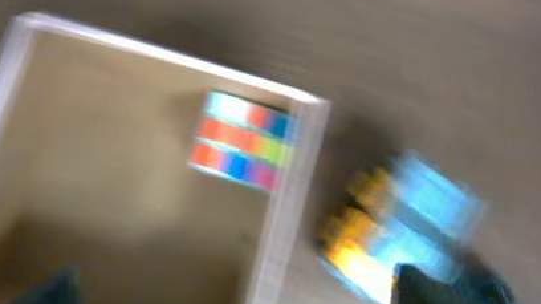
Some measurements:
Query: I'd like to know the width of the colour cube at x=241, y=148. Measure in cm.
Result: Best guess: 6.6 centimetres.
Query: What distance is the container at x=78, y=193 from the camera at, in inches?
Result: I'd say 13.8 inches.
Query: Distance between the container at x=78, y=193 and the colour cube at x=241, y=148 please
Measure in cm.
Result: Best guess: 14.5 centimetres.
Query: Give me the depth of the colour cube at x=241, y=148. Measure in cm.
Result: Looks like 30.4 centimetres.
